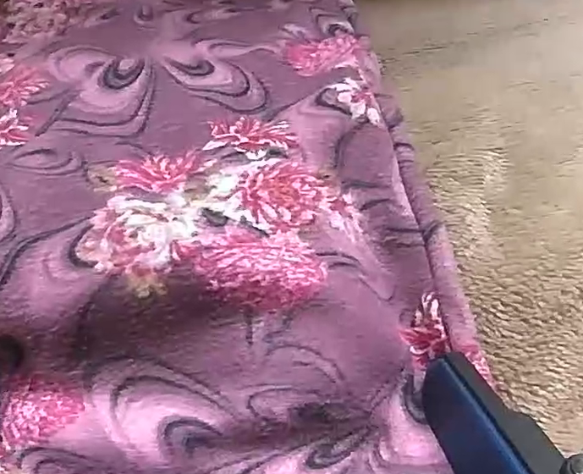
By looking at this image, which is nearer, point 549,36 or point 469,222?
point 469,222

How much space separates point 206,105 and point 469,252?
8.3 cm

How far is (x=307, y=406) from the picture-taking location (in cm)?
9.7

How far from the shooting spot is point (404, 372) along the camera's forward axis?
10.5 centimetres

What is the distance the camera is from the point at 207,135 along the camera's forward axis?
0.137 metres

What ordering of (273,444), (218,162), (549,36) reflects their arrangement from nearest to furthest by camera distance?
1. (273,444)
2. (218,162)
3. (549,36)

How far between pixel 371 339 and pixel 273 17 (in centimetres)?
12.6

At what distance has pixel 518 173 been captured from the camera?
0.450 ft

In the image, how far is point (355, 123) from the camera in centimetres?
14.1

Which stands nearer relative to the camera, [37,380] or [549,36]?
[37,380]

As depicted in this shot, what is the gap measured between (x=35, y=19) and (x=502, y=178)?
0.614 ft

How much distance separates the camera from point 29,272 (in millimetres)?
104

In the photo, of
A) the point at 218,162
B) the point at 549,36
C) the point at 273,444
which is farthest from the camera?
the point at 549,36

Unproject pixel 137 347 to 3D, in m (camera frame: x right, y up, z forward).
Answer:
(-0.030, -0.023, 0.101)

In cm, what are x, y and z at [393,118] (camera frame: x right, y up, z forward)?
(2.9, 3.3, 14.4)

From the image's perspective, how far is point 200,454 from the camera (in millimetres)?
91

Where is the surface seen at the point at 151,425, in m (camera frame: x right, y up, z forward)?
(-0.026, -0.036, 0.093)

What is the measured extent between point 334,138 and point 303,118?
0.012 m

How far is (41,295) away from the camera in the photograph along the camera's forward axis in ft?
0.333

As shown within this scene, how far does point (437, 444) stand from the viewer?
3.80 inches

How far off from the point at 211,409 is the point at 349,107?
0.091 meters

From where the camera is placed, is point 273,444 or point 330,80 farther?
point 330,80

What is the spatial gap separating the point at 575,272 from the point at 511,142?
0.047 meters
